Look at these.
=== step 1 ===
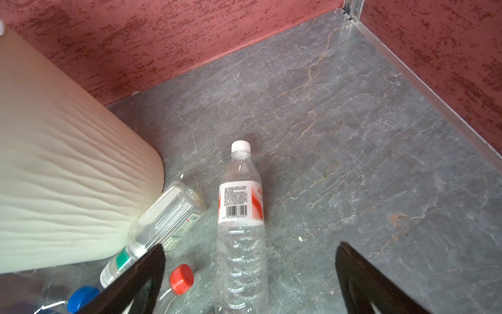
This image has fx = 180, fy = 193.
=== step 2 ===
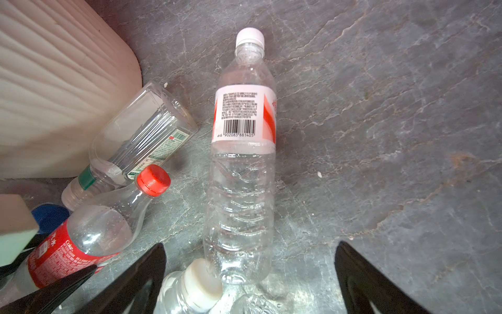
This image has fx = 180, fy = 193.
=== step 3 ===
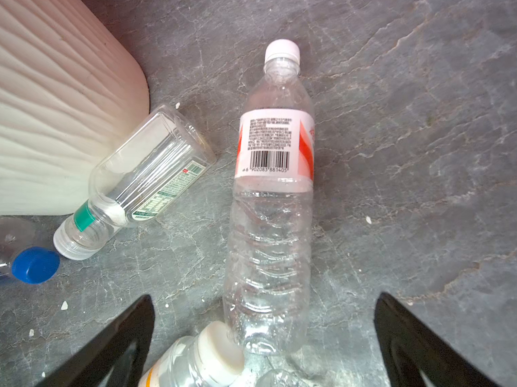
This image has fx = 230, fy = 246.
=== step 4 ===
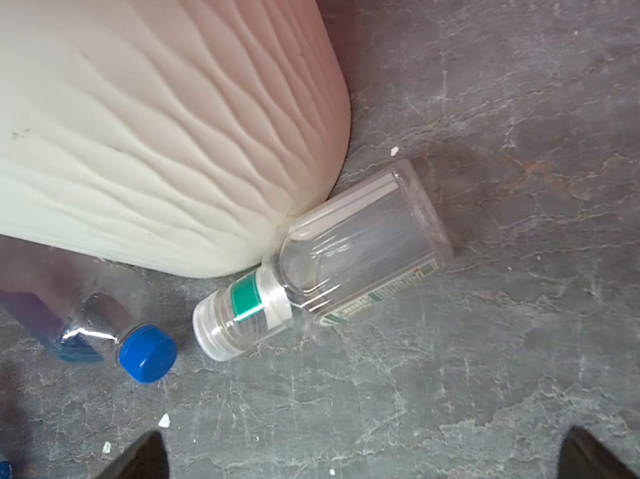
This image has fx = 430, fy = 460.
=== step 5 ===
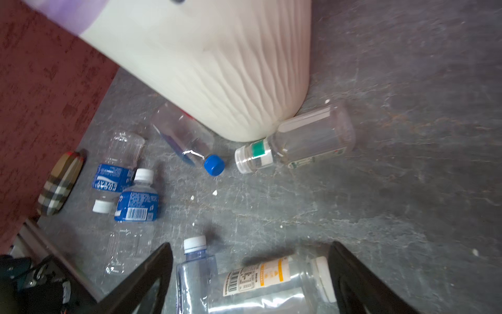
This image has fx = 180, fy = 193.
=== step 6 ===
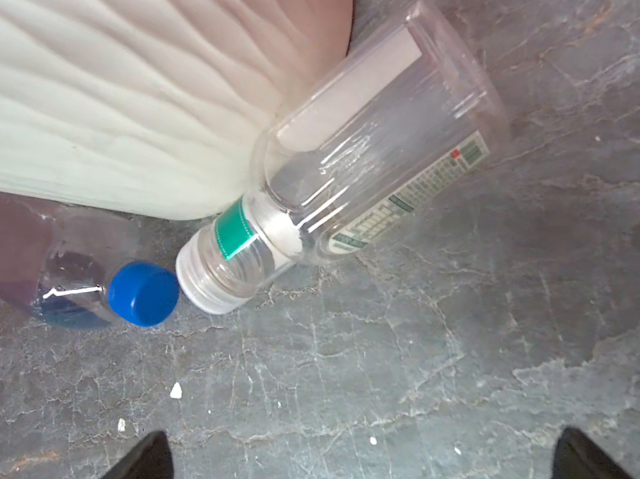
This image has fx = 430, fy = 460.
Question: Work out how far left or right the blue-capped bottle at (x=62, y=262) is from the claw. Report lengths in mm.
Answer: 152 mm to the left

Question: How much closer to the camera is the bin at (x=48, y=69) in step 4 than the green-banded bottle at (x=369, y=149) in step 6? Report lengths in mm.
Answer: 34 mm

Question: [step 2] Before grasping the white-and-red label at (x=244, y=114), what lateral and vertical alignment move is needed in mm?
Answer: 1 mm to the left / 46 mm up

